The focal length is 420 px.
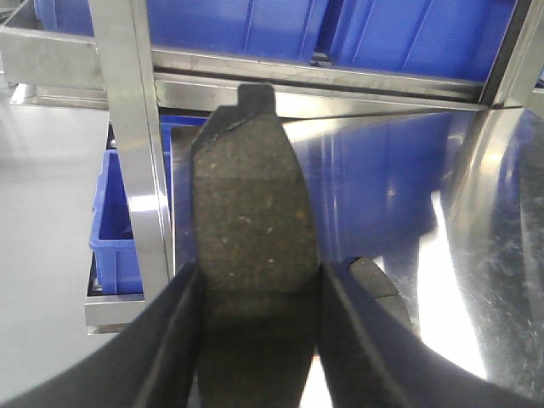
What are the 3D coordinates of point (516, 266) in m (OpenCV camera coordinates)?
(0.252, 0.079, 0.417)

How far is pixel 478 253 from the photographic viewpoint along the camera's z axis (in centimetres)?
43.0

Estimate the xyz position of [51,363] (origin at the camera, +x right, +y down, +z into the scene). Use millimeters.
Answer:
(-577, 485, 1158)

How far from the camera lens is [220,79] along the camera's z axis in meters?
0.647

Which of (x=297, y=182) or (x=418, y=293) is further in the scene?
(x=418, y=293)

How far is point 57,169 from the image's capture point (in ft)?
6.406

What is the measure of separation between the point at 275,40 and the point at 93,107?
1.050 ft

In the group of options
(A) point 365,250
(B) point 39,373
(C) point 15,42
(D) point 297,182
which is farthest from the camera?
(B) point 39,373

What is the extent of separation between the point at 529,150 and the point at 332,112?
0.288 metres

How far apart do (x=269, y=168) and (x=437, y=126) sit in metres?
0.619

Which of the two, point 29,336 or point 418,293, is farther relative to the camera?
point 29,336

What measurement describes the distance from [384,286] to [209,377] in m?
0.295

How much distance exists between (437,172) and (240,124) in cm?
49.7

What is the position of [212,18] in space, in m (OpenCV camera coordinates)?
(-0.078, -0.271, 0.675)

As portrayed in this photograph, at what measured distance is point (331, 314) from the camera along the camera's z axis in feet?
0.334

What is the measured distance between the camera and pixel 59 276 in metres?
1.419

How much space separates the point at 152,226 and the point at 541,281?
1.763ft

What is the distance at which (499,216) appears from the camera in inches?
18.84

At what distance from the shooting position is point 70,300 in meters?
1.338

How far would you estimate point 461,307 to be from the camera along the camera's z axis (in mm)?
375

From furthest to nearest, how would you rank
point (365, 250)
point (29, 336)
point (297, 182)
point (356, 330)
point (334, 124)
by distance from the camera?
1. point (29, 336)
2. point (334, 124)
3. point (365, 250)
4. point (297, 182)
5. point (356, 330)

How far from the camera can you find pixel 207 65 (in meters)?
0.627

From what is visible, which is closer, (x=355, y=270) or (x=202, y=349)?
(x=202, y=349)
